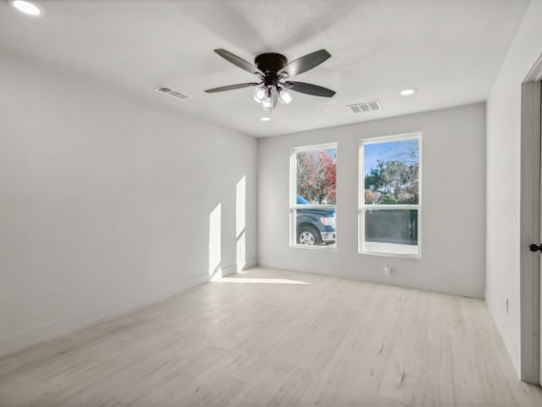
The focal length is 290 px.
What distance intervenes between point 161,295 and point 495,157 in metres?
4.25

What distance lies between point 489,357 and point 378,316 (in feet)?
3.44

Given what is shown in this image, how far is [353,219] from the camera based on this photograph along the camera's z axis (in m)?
4.83

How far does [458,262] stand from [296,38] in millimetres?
3603

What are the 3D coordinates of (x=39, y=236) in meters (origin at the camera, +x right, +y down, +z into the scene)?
(-2.15, 0.31, 2.70)

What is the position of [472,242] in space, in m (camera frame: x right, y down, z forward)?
(2.70, 0.52, 3.93)

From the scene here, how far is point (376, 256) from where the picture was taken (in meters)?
4.63

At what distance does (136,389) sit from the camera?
2007mm

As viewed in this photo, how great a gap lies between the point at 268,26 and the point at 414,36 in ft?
3.82

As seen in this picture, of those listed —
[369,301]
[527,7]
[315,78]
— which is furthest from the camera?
[369,301]

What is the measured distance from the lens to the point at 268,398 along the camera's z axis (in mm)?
1915

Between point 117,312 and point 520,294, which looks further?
point 117,312

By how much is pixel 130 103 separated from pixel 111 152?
668 millimetres

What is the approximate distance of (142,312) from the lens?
3.43 m

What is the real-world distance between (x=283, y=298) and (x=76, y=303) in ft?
7.70

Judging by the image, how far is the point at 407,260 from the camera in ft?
14.4

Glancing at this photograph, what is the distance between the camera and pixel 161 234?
3.90 metres

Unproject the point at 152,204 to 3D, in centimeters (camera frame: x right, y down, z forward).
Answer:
(-153, 1, 378)

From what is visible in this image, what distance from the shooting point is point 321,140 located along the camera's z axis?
5.16 meters

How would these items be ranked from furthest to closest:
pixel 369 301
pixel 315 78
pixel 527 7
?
pixel 369 301
pixel 315 78
pixel 527 7

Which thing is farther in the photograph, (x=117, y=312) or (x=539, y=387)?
(x=117, y=312)

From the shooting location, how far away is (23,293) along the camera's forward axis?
2.60 meters

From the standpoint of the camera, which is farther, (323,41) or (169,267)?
(169,267)
